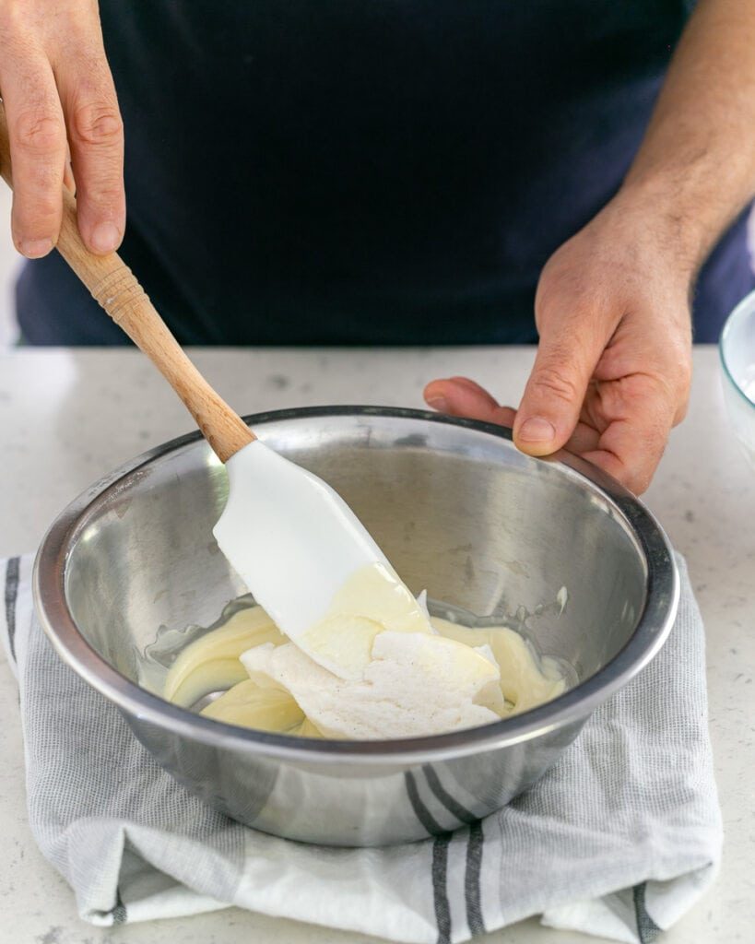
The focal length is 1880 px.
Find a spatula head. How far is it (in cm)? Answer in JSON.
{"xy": [289, 538], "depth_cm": 74.3}
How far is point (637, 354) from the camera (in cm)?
81.4
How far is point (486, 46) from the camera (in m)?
0.931
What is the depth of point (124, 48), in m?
0.956
